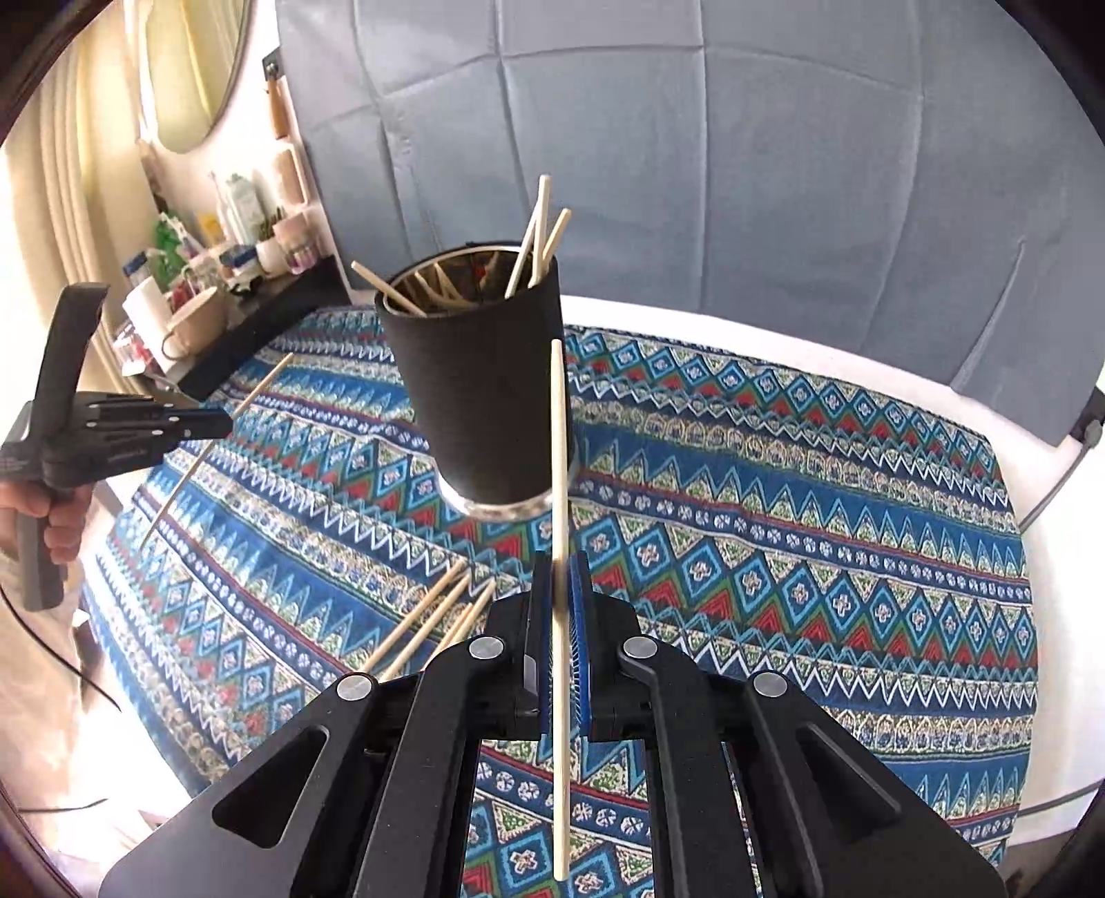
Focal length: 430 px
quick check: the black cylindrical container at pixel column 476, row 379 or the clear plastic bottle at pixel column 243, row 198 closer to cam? The black cylindrical container.
